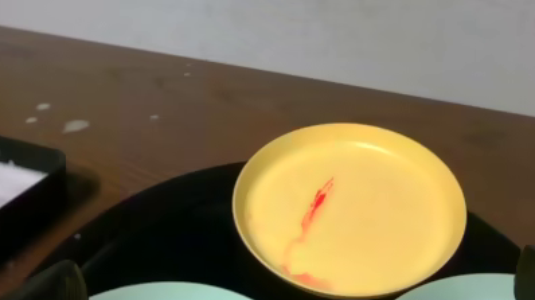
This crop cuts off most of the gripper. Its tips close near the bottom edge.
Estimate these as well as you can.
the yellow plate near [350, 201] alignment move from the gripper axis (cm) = right: 5.0, then down: 13.2
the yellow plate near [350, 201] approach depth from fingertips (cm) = 23.3
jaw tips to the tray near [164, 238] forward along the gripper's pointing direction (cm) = 20.4
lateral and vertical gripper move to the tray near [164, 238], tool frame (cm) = left: 9.8, then down: 14.9
